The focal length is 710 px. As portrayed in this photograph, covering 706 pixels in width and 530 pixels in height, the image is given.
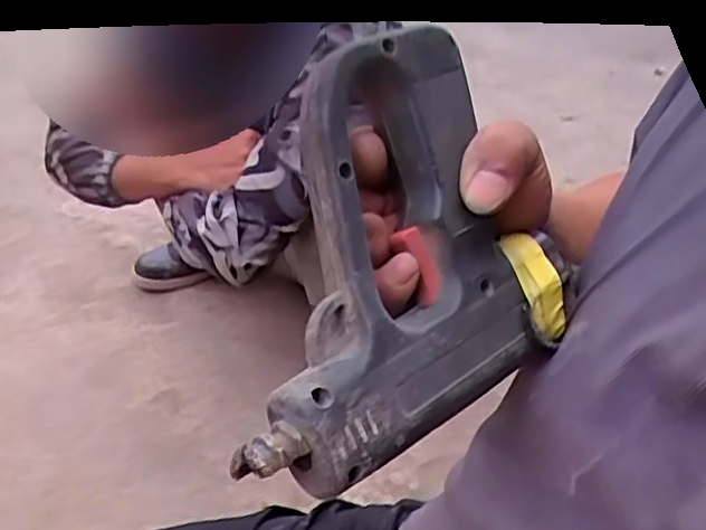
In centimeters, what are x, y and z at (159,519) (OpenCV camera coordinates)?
(-26.7, 35.0, 97.9)

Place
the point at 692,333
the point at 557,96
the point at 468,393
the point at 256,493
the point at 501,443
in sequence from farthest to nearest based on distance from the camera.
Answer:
1. the point at 557,96
2. the point at 256,493
3. the point at 501,443
4. the point at 468,393
5. the point at 692,333

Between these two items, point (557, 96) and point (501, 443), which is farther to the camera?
point (557, 96)

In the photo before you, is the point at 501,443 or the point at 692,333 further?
the point at 501,443

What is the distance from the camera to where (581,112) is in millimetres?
1644

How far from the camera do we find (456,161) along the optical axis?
0.318m

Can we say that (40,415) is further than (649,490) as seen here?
Yes

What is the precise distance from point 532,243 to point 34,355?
105.1 centimetres

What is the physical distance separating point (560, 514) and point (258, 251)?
0.534 meters

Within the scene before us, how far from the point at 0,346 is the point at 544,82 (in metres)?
1.279

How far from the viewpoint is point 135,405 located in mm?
1106

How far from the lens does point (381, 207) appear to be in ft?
1.100

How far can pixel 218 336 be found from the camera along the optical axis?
1.216 meters

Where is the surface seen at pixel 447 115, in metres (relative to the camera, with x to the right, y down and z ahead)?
(0.042, -0.067, 0.319)

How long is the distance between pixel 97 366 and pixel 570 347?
3.245ft

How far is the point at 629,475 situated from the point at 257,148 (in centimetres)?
60.8

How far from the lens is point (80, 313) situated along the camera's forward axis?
4.125 ft

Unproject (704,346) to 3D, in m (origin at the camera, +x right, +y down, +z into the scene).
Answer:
(0.128, 0.029, 0.258)

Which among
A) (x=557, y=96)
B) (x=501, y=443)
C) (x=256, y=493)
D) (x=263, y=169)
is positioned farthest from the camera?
(x=557, y=96)

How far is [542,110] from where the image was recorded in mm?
1652

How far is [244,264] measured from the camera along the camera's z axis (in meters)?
0.788

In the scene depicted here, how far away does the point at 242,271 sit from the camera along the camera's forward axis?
0.795 meters

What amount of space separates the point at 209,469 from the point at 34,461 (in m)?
0.254
